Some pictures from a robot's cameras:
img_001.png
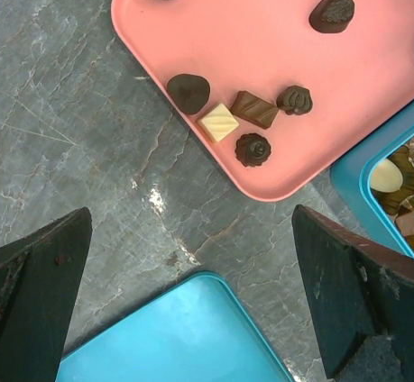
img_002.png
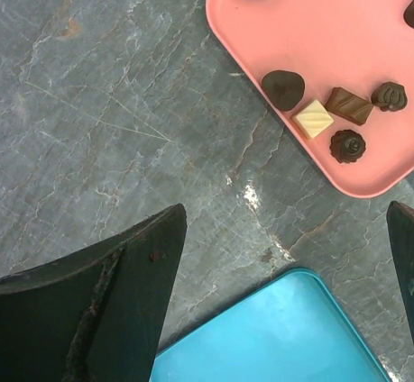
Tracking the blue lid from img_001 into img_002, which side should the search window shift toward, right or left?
right
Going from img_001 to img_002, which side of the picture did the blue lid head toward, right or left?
right
